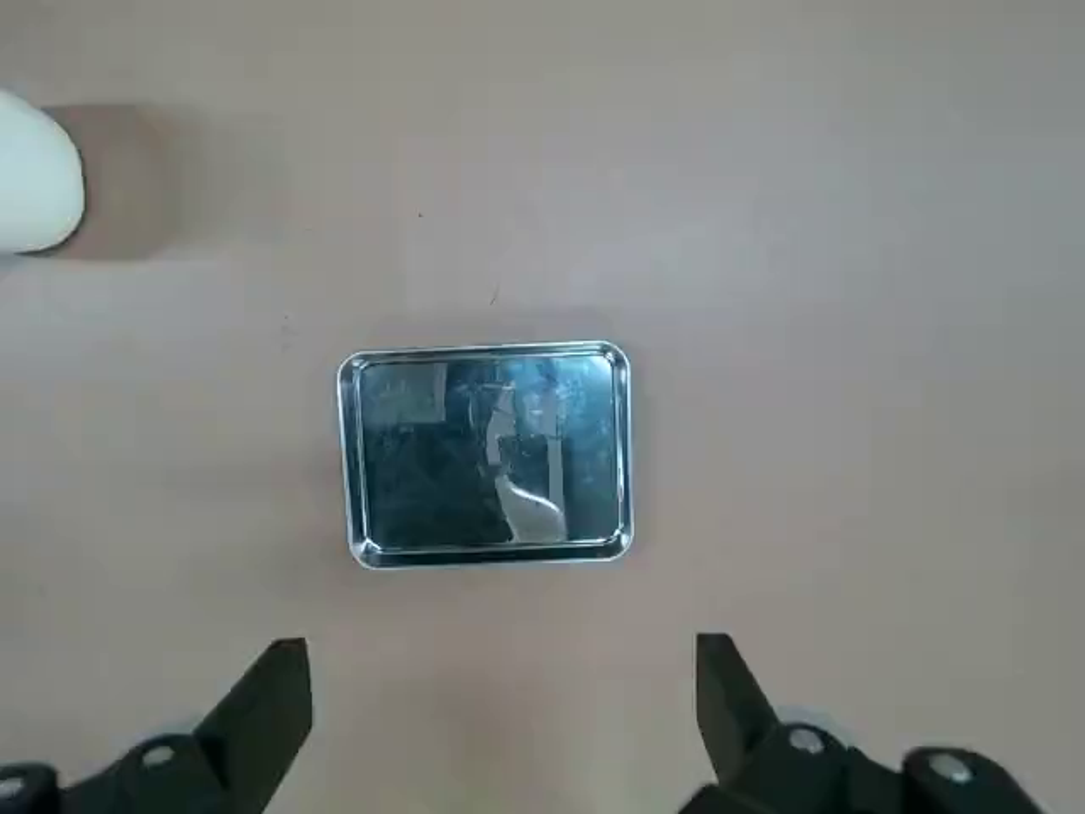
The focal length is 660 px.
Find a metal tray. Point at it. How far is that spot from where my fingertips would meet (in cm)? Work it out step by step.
Where the fingertips would meet: pixel (508, 640), depth ≈ 15.6 cm
Metal tray: pixel (487, 453), depth ≈ 61.5 cm
Ahead = object depth - fingertip depth = 61.5 - 15.6 = 45.9 cm
Right of the fingertips ≈ -4.5 cm
Down from the fingertips ≈ -1.4 cm
Straight-line distance = √(ahead² + right² + down²) = √(45.9² + (-4.5)² + (-1.4)²) = 46.1 cm
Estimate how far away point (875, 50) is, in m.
0.580
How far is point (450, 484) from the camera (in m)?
0.618
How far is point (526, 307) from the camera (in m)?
0.606
